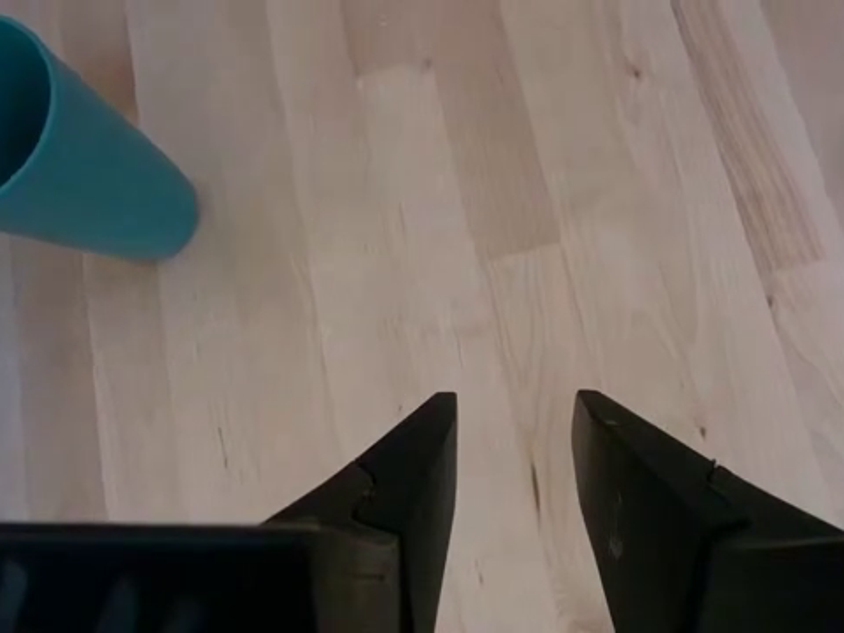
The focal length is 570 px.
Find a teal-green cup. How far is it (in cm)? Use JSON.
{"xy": [16, 113], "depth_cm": 27.0}
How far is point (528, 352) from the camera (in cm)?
30.0
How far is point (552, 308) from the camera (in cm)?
30.2
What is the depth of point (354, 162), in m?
0.33
